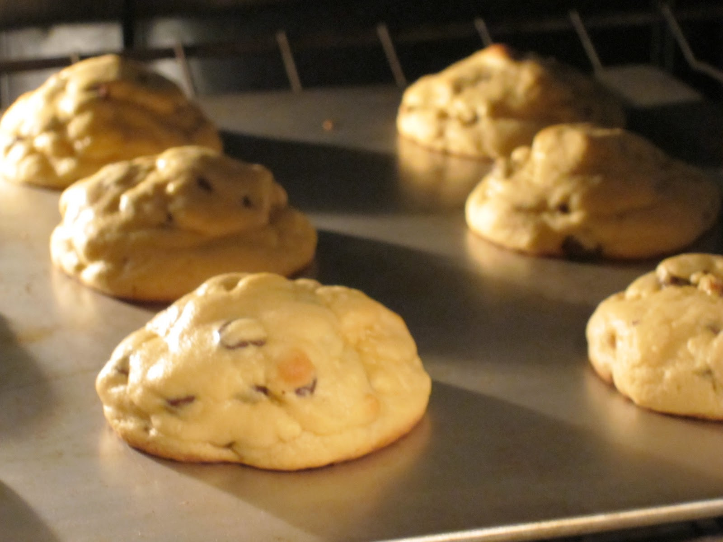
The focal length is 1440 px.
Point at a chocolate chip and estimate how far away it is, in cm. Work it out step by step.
Location: (237, 335)
Edge pixels: (215, 332), (265, 340)
Size in pixels = √((265 − 215)² + (340 − 332)²) = 51 px
Actual size ≈ 1.1 cm
Distance from the camera = focal length × actual size ÷ size in pixels = 1440 × 1.1 ÷ 51 = 31.1 cm
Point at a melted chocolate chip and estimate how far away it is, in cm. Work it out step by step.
Location: (237, 343)
Edge pixels: (216, 334), (262, 345)
Size in pixels = √((262 − 216)² + (345 − 334)²) = 47 px
Actual size ≈ 1.0 cm
Distance from the camera = focal length × actual size ÷ size in pixels = 1440 × 1.0 ÷ 47 = 30.6 cm
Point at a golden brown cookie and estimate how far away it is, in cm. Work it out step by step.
Location: (267, 374)
Edge pixels: (96, 383), (423, 368)
Size in pixels = √((423 − 96)² + (383 − 368)²) = 327 px
Actual size ≈ 7.2 cm
Distance from the camera = focal length × actual size ÷ size in pixels = 1440 × 7.2 ÷ 327 = 31.7 cm
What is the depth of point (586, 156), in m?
0.42
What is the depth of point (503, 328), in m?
0.38
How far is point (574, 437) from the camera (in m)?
0.33
